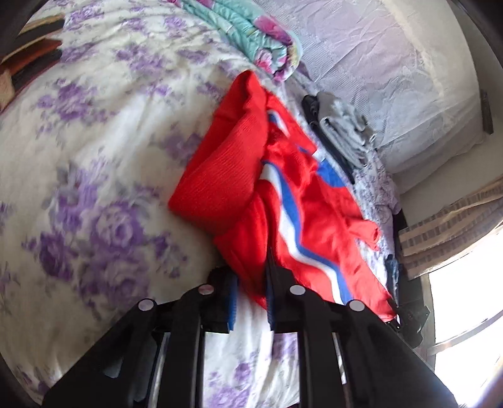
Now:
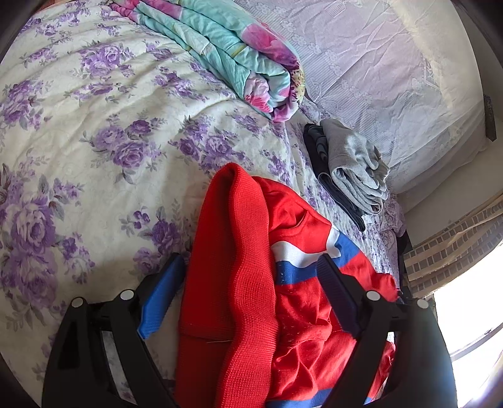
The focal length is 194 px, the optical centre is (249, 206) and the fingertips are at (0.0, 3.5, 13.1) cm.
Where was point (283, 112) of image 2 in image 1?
[281, 74]
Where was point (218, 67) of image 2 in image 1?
[237, 42]
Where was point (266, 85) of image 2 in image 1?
[269, 54]
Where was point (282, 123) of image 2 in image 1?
[281, 82]
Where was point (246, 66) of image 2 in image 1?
[257, 42]
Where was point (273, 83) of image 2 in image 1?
[275, 54]
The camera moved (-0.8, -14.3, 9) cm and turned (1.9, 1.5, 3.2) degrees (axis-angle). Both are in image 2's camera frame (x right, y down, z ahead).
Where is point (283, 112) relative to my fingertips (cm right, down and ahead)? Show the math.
In image 1: (281, 74)
Lens distortion: too large to triangulate
Depth by eye ~ 29.2 cm
Right of the camera ~ 5.5 cm
Down from the camera ~ -15.6 cm
Offset = (right, down, depth) - fingertips = (5.5, -15.6, 29.2) - (0.0, 3.5, 13.1) = (5.5, -19.1, 16.1) cm
Between the fingers? no
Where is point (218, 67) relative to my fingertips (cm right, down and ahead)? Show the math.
In image 1: (237, 42)
Lens distortion: too large to triangulate
Depth by eye ~ 23.3 cm
Right of the camera ~ -4.8 cm
Down from the camera ~ -20.8 cm
Offset = (right, down, depth) - fingertips = (-4.8, -20.8, 23.3) - (0.0, 3.5, 13.1) = (-4.8, -24.3, 10.2) cm
Between the fingers? no
